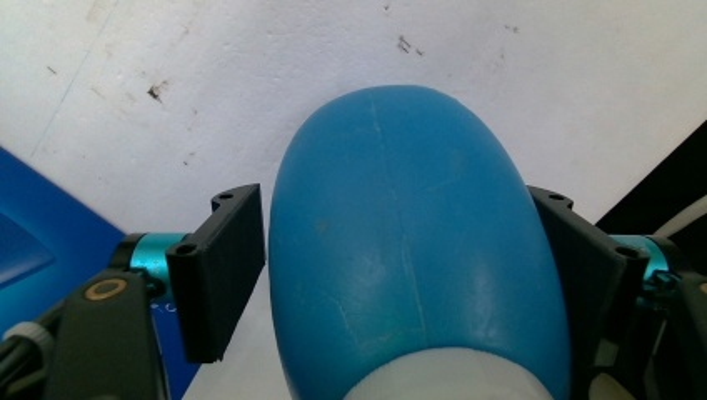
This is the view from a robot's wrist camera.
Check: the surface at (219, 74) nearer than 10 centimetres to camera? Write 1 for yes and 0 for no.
0
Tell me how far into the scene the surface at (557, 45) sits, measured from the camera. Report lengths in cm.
20.1 centimetres
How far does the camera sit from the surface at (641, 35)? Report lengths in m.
0.199 metres
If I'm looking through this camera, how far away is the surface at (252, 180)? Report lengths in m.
0.224 metres
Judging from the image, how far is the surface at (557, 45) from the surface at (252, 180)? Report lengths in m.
0.193 metres
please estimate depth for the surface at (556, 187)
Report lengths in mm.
224 millimetres
